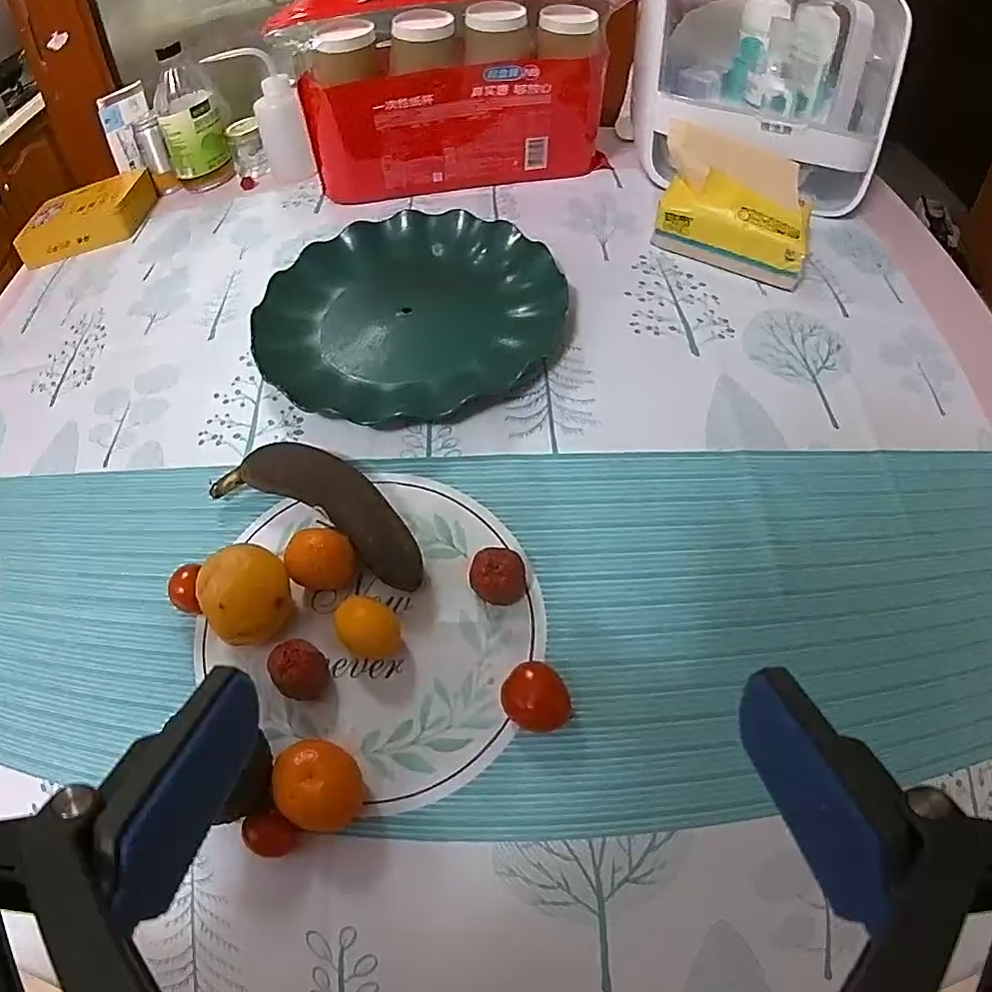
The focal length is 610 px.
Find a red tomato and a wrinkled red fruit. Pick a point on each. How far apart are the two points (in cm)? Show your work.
Red tomato: pixel (537, 705), depth ≈ 28.0 cm
Wrinkled red fruit: pixel (299, 668), depth ≈ 29.2 cm
Gap across the image ≈ 12.1 cm
Depth gap = 29.2 - 28.0 = 1.2 cm
Straight-line distance = √(gap across the image² + depth gap²) = √(12.1² + 1.2²) = 12.2 cm
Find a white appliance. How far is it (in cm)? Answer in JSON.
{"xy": [693, 65], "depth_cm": 47.9}
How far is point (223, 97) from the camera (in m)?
0.556
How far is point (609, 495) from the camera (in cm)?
37.1
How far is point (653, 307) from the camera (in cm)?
46.2
